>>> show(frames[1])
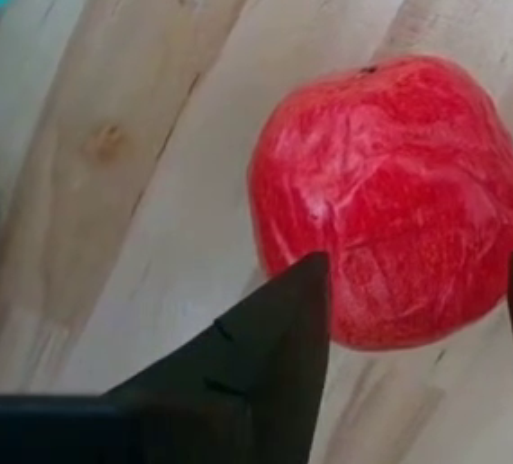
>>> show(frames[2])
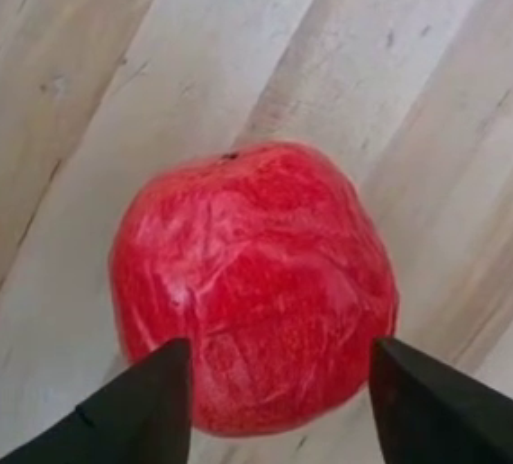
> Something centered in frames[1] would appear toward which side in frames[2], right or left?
Left
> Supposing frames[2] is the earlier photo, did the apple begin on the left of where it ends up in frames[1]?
Yes
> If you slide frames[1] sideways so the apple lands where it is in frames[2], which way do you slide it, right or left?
Left
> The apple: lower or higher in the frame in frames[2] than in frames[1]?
Lower
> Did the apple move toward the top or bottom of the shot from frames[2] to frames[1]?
Top
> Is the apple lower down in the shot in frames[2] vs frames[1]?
Yes
